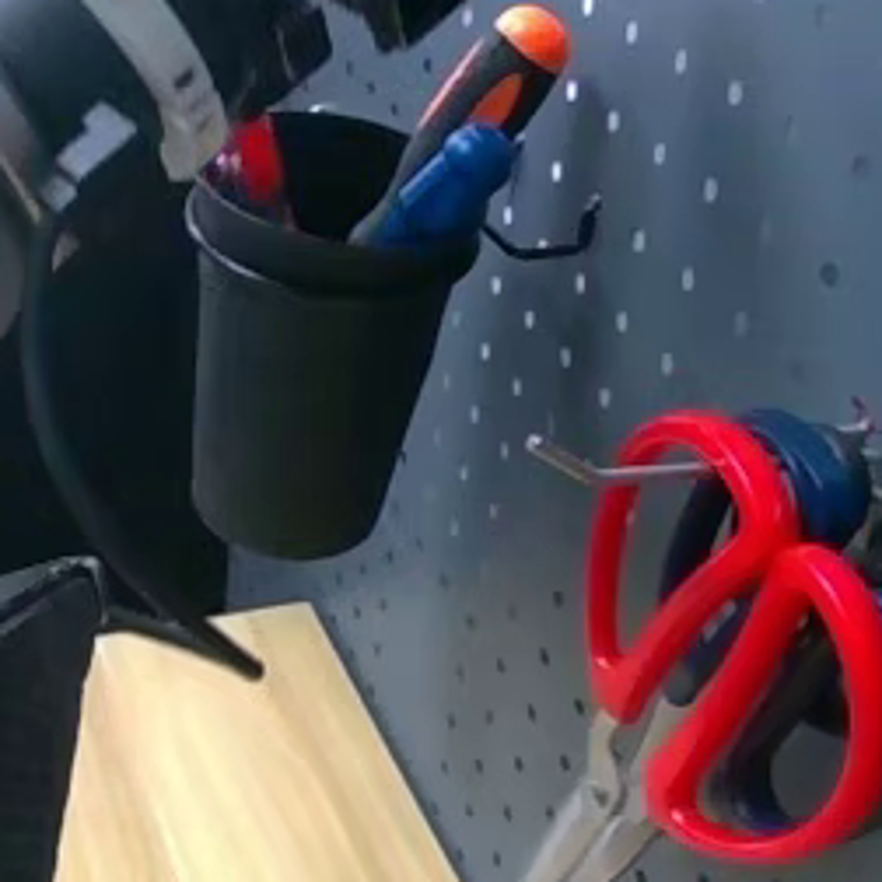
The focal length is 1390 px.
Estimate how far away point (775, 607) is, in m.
0.247
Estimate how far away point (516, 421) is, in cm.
43.2
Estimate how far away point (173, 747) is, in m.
0.564
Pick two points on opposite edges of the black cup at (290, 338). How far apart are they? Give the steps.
Real span ≈ 12.9 cm
Opposite edges: (218, 533), (371, 124)
Span in pixels = √((371 - 218)² + (533 - 124)²) = 437 px
